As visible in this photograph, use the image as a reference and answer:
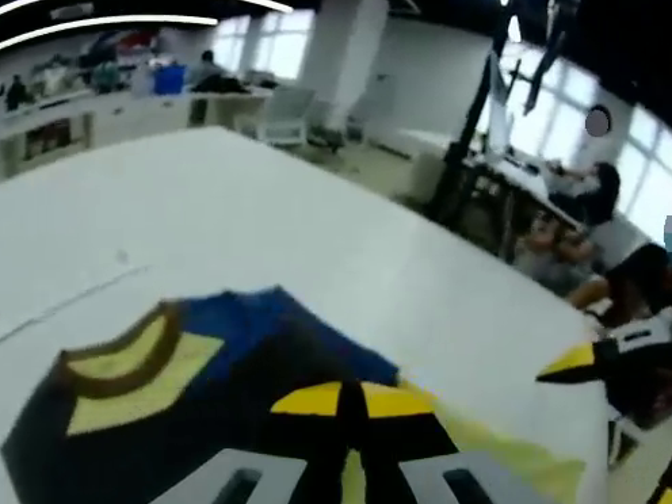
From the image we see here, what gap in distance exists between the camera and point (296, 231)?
0.403 m

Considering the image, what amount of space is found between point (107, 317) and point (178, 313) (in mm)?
77

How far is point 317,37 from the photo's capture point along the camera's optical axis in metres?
3.502

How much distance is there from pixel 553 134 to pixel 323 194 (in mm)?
4274

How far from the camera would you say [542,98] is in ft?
9.536

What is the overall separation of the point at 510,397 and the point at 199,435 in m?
0.279

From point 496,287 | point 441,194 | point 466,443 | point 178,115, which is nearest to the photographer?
point 466,443

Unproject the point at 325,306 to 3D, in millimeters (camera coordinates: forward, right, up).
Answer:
(289, -10, -55)

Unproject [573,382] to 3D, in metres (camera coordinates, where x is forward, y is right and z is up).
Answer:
(0.137, 0.169, -0.092)

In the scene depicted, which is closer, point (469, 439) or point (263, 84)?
point (469, 439)

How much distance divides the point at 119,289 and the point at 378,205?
45.9cm

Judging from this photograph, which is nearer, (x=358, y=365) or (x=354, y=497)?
(x=354, y=497)

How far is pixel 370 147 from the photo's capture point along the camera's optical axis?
4550 millimetres

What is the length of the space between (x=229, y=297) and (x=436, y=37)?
4.854 metres

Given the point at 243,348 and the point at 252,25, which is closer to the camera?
the point at 243,348

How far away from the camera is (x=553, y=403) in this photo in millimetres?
220

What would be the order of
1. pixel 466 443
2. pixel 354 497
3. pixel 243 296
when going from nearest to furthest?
1. pixel 354 497
2. pixel 466 443
3. pixel 243 296

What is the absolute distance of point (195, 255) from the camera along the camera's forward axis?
1.013 ft

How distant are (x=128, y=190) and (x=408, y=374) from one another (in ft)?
1.677

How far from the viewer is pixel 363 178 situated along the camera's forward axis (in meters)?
3.016

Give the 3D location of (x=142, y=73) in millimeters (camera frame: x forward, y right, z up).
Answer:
(1732, -1701, 1569)

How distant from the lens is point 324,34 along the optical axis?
11.195 feet

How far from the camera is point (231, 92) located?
2.097 meters
